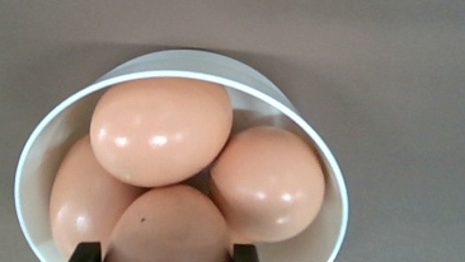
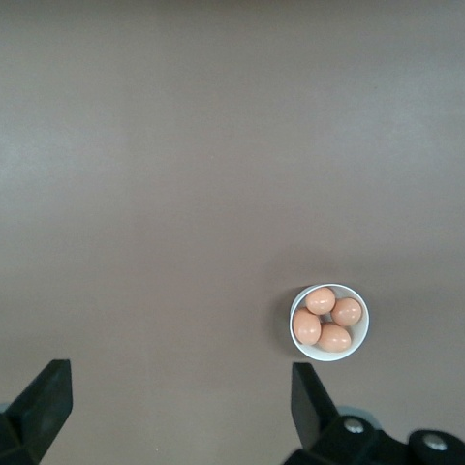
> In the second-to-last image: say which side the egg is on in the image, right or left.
left
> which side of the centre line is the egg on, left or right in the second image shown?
right
